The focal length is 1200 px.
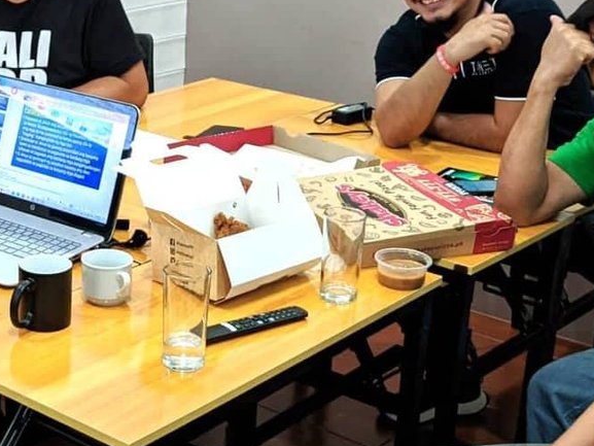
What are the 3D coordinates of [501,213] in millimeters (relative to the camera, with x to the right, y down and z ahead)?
(430, -20, 2575)

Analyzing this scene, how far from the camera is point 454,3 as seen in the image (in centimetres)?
309

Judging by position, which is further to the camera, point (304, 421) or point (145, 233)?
point (304, 421)

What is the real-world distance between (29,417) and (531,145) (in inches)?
47.4

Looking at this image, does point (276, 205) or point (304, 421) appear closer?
point (276, 205)

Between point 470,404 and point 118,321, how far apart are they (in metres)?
1.61

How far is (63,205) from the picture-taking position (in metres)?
2.35

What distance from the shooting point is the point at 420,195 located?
8.25ft

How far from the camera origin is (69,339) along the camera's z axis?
1.93m

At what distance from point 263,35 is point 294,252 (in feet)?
7.50

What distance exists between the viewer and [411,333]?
2.38 meters

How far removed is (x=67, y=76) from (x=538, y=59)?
1.26 metres

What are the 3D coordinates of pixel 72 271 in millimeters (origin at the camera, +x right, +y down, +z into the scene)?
(-386, 83, 2039)

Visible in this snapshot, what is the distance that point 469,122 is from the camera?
3091 millimetres

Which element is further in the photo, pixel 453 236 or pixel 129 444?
pixel 453 236

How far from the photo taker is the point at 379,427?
326 centimetres

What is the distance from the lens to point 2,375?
1788mm

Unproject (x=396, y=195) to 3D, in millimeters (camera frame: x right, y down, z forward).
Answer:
(203, -57, 2485)

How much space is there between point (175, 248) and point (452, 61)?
1131mm

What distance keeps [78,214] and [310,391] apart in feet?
4.10

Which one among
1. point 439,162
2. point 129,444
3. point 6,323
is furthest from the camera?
point 439,162

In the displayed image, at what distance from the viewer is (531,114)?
2.54 m

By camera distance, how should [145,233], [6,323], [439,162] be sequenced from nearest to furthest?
[6,323], [145,233], [439,162]
